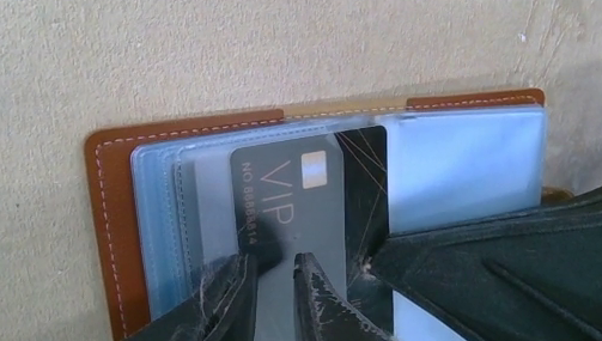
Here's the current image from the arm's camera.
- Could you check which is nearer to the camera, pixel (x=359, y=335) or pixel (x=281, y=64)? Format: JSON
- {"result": "pixel (x=359, y=335)"}
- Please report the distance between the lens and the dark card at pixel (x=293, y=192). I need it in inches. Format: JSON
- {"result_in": 6.3}
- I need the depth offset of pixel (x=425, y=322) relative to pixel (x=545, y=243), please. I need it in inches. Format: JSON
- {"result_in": 1.4}
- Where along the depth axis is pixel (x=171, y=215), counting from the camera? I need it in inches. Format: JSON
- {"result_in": 5.8}
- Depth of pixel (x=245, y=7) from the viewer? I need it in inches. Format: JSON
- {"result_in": 5.7}
